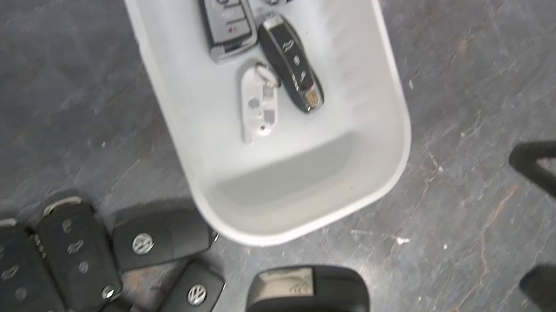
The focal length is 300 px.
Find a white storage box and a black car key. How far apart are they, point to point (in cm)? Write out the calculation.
White storage box: at (270, 189), depth ≈ 25.3 cm
Black car key: at (72, 235), depth ≈ 19.2 cm
Difference in the image plane ≈ 12.2 cm
Depth difference = 25.3 − 19.2 = 6.1 cm
Distance = √(difference in the image plane² + depth difference²) = √(12.2² + 6.1²) = 13.6 cm
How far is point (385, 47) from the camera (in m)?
0.22
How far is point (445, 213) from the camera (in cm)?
32.0
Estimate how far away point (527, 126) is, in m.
0.37
